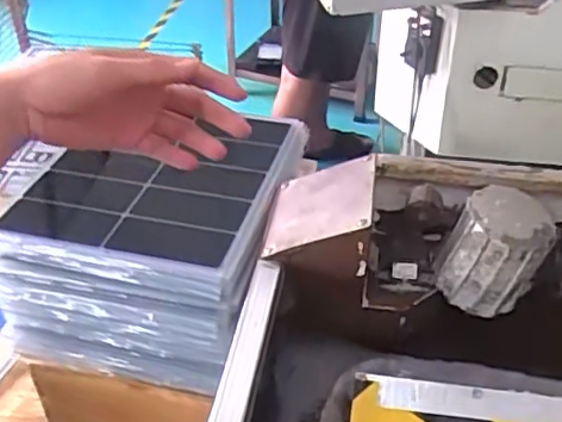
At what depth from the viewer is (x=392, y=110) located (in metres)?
1.582

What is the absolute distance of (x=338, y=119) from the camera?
2.692 metres

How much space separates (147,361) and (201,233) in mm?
166

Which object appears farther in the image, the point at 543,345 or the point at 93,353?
the point at 543,345

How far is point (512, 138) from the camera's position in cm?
140.4

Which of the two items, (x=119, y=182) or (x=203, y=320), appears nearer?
(x=203, y=320)

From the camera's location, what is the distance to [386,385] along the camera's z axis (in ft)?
2.263

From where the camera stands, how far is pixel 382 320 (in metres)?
0.774

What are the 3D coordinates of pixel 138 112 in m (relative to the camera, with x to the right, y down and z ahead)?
(-0.109, -0.076, 0.517)

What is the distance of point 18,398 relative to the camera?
3.419ft

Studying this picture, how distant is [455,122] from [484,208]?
30.03 inches

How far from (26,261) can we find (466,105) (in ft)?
3.197

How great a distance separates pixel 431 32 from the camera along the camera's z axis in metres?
1.364

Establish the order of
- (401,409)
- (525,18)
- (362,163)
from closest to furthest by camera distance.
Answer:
1. (401,409)
2. (362,163)
3. (525,18)

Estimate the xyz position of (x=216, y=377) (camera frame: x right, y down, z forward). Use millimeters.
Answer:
(-74, 190, 771)

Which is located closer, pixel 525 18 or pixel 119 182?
pixel 119 182

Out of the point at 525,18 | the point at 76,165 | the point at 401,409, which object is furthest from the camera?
the point at 525,18

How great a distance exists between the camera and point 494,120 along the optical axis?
1.395 m

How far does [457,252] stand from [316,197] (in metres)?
0.177

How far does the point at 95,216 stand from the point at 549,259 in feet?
1.738

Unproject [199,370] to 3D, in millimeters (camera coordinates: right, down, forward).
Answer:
(-93, 183, 774)

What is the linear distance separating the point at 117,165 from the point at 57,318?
19.9 cm

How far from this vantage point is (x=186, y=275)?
0.727 meters
